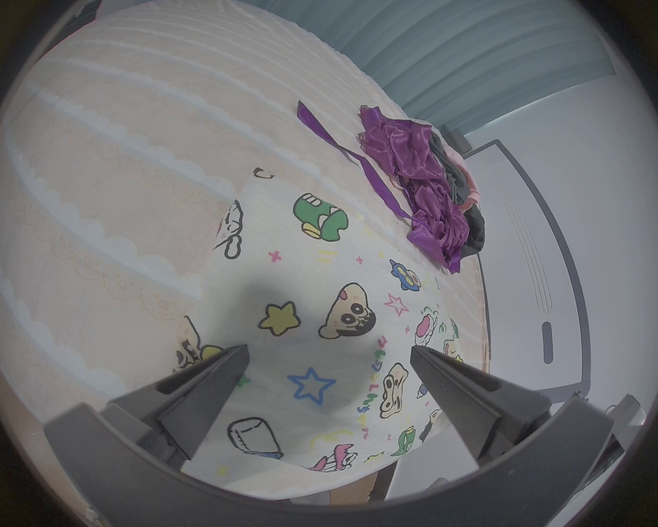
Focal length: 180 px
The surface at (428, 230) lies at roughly 28.5cm from the camera.
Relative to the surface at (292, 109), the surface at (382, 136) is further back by 7.3cm.
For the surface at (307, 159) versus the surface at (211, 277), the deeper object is the surface at (307, 159).
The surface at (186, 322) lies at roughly 8.4cm from the camera.
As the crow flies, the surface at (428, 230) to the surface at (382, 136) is 18.6cm.
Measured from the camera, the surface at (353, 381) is 10.4cm away.
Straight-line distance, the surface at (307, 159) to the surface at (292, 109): 9.9cm.
